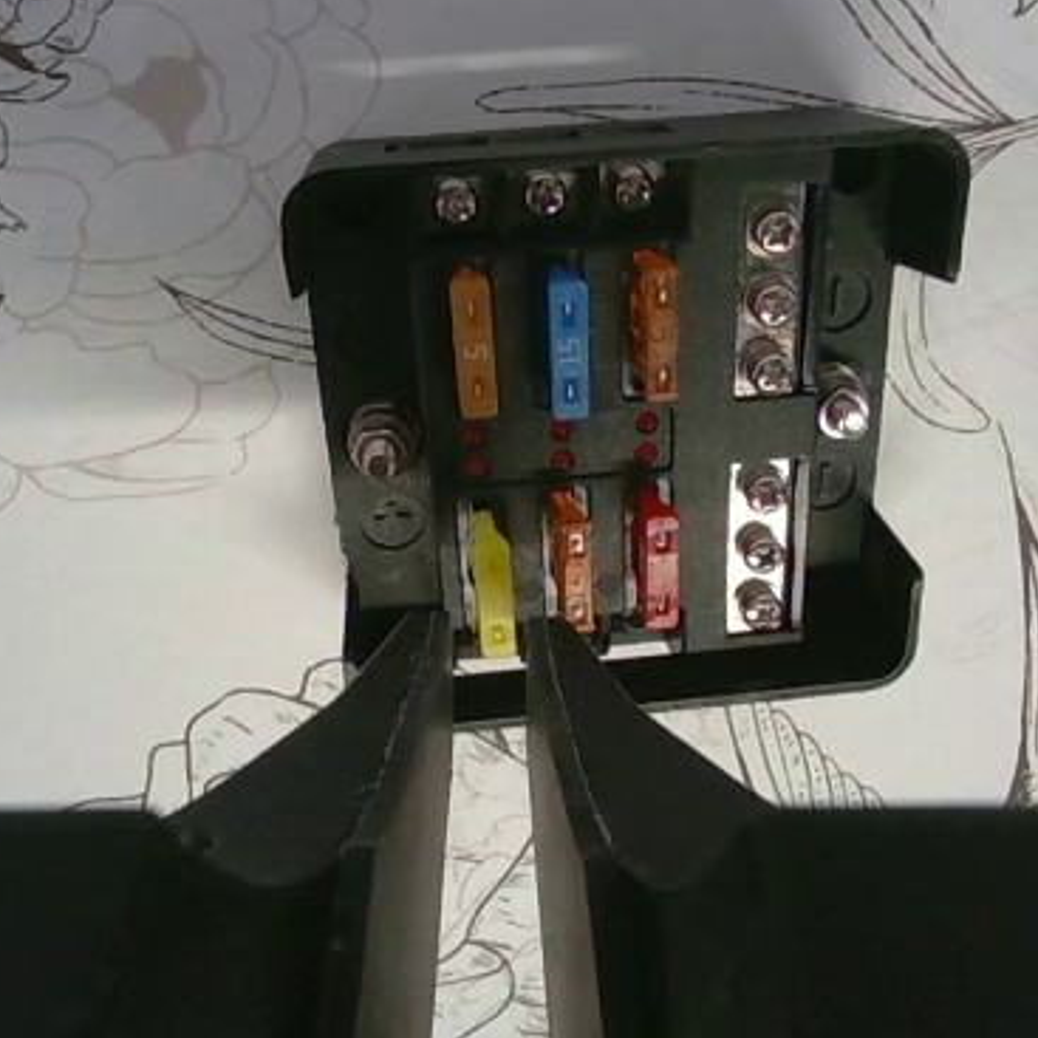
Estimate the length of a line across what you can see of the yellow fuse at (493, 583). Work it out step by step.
Physical size ≈ 2.1 cm
Opposite edges: (489, 512), (497, 653)
Apparent size = √((497 − 489)² + (653 − 512)²) = 141 px
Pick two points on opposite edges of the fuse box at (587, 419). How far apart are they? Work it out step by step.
Physical size ≈ 8.4 cm
Opposite edges: (326, 438), (887, 399)
Apparent size = √((887 − 326)² + (438 − 399)²) = 562 px
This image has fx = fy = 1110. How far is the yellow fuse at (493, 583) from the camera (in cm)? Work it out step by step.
Distance from the camera = focal length × physical size ÷ apparent size = 1110 × 2.1 ÷ 141 = 16.5 cm
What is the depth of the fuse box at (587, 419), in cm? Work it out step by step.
Distance from the camera = focal length × physical size ÷ apparent size = 1110 × 8.4 ÷ 562 = 16.6 cm
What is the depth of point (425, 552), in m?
0.167
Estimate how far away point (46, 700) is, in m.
0.201
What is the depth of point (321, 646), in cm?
20.1
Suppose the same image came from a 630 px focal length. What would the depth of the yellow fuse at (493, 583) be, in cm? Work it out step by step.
Distance from the camera = focal length × physical size ÷ apparent size = 630 × 2.1 ÷ 141 = 9.4 cm
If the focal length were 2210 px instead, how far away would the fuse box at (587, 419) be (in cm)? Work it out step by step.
Distance from the camera = focal length × physical size ÷ apparent size = 2210 × 8.4 ÷ 562 = 33.0 cm
